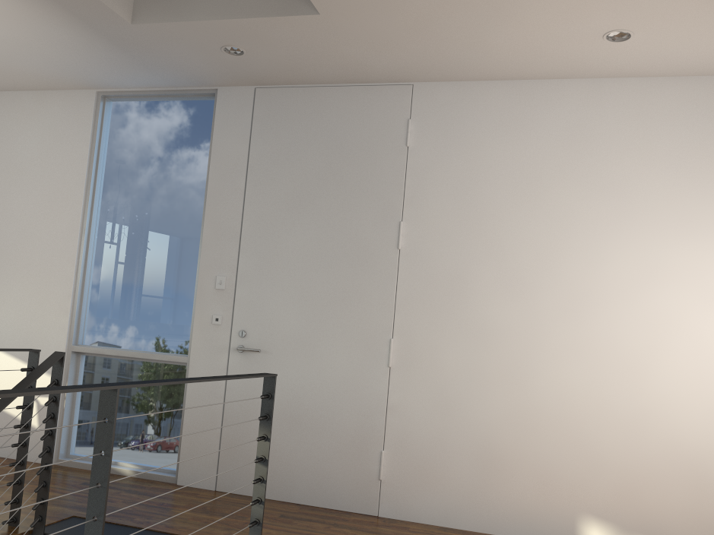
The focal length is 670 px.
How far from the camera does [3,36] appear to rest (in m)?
3.40

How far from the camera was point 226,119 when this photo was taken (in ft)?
12.4

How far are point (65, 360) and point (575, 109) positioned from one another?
310 centimetres

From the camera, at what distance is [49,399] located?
8.84 ft

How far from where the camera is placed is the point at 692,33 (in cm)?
273

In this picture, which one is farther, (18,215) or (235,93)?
(18,215)

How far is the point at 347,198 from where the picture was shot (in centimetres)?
352

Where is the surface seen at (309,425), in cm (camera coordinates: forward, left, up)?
(343, 24, -81)

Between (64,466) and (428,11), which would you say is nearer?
(428,11)

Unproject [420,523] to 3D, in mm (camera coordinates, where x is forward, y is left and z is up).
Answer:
(3200, -303, -1234)

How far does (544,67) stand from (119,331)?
270cm

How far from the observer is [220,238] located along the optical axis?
3.70 m

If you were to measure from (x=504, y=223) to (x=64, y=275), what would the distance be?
8.31ft

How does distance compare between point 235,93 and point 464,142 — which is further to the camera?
point 235,93

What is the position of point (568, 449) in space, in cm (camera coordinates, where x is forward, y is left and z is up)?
(307, -97, -84)

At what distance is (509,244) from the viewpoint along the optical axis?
326 centimetres

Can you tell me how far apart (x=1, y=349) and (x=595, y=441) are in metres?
2.53

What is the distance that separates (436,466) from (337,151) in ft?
5.53

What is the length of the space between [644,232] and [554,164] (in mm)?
526

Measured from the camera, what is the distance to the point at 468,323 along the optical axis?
3.27 m

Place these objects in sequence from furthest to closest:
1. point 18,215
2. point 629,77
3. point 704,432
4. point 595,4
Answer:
1. point 18,215
2. point 629,77
3. point 704,432
4. point 595,4

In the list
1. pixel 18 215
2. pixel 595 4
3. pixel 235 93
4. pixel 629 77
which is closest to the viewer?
pixel 595 4

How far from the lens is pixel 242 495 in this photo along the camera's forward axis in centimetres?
348
